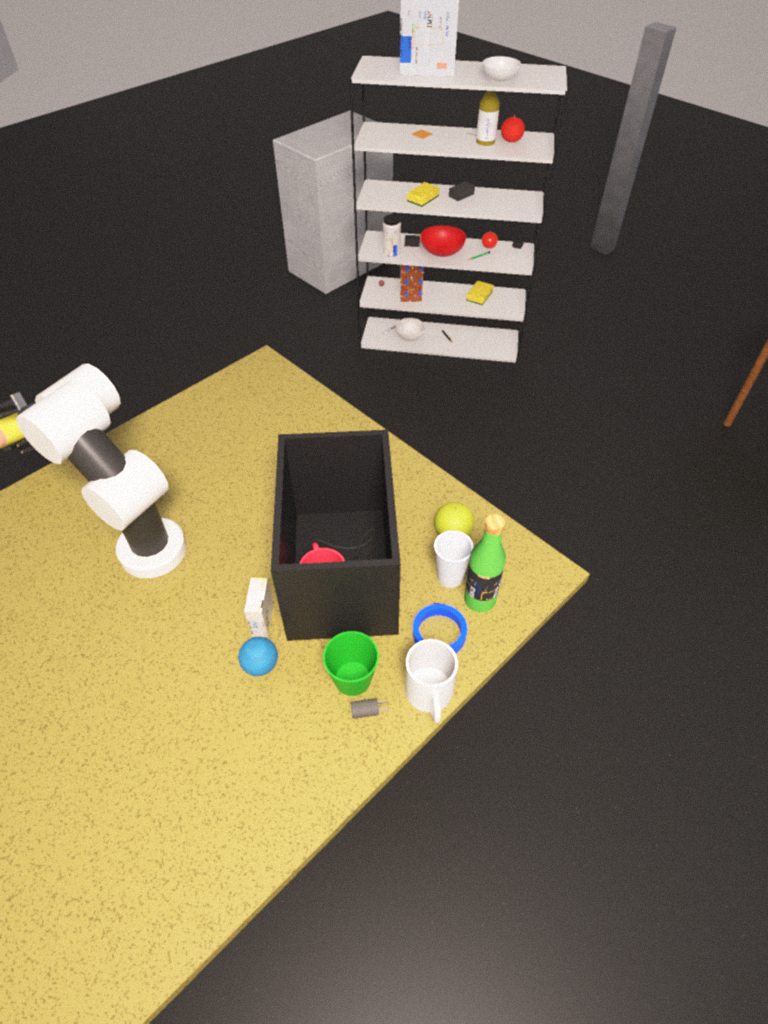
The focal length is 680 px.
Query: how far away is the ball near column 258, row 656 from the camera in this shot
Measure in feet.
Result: 3.7
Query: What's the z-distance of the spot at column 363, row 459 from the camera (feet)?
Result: 4.2
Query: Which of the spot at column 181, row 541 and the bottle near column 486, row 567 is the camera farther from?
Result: spot at column 181, row 541
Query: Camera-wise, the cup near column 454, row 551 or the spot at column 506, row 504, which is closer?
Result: cup near column 454, row 551
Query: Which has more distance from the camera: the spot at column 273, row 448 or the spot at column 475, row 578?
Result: spot at column 273, row 448
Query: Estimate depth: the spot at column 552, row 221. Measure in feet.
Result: 11.6
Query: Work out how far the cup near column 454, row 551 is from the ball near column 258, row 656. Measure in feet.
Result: 1.3
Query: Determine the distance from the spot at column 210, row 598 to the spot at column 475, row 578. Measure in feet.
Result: 1.6
